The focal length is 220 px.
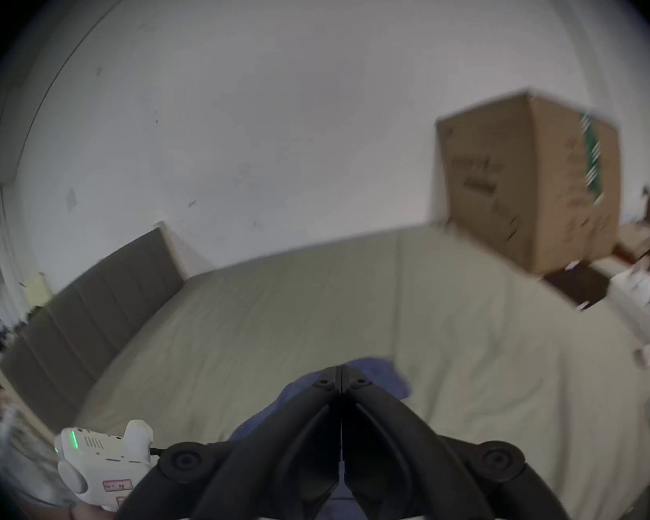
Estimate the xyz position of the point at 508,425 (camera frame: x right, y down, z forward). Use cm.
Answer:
(24.9, 22.2, 17.6)

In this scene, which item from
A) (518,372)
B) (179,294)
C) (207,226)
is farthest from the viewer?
(207,226)

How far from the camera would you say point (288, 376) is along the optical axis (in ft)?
1.25

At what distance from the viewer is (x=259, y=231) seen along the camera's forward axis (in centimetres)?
110.1

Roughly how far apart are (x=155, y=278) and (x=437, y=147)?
60.12 inches

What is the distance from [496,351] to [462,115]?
0.79 m

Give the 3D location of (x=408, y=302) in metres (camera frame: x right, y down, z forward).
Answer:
(0.195, 0.098, 0.493)

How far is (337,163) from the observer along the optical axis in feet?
3.10

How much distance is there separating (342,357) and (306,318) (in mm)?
168

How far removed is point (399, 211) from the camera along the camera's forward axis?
3.316 feet

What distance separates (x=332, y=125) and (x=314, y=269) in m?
0.63

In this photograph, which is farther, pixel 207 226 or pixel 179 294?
pixel 207 226

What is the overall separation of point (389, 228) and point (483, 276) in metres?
0.56

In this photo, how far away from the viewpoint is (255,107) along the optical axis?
2.800ft

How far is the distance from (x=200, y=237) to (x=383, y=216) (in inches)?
38.77

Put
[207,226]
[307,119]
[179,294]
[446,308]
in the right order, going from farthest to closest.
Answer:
[207,226]
[179,294]
[307,119]
[446,308]

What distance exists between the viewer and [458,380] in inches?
10.91

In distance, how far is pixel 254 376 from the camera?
39.7 centimetres

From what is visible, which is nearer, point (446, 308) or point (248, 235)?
point (446, 308)

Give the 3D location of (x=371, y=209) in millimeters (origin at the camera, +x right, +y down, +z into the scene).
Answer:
(213, -240, 1019)

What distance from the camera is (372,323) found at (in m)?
0.46

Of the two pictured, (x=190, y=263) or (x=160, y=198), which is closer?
(x=160, y=198)

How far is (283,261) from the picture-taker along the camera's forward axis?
0.94m
